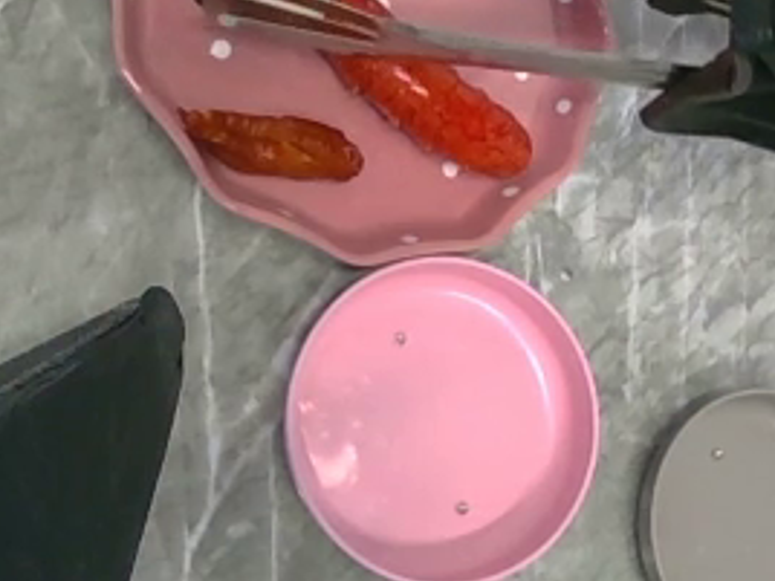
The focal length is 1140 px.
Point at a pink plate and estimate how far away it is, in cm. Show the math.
Position in the image: (443, 411)
Edges: (287, 423), (597, 423)
Apparent size = 597 - 287 = 310 px
Real size ~ 11.0 cm
Depth = focal length * real size / apparent size = 1140 * 11.0 / 310 = 40.5 cm
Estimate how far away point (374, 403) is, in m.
0.397
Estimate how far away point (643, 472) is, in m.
0.470
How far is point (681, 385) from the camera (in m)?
0.486
